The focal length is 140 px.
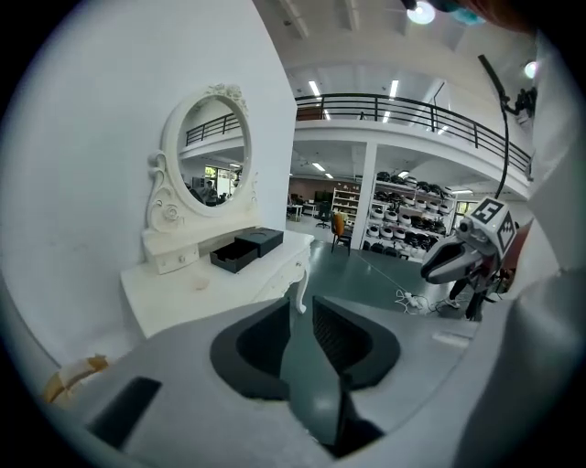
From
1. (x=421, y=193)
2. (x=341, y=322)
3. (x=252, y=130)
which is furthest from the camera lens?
(x=421, y=193)

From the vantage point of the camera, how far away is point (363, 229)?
3005mm

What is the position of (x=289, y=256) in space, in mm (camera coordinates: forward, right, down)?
(681, -29, 112)

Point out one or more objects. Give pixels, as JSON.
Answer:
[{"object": "mirror", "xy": [212, 154]}]

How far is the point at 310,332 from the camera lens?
103.2 centimetres

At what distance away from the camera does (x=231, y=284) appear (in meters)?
0.418

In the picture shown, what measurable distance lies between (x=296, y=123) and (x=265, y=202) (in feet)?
9.931

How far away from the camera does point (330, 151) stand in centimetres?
354.6

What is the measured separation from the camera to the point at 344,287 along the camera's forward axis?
1.729 meters

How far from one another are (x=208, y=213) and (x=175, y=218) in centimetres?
17.3

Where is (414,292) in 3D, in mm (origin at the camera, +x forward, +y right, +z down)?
(1634, 1801, 902)

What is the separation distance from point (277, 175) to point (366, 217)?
96.76 inches

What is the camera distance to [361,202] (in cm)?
289.3

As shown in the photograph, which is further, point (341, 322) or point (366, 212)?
point (366, 212)

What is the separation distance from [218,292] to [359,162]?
4.696 m

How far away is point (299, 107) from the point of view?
289.0 cm

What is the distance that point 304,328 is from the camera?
1.066m

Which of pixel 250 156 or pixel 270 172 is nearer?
pixel 250 156
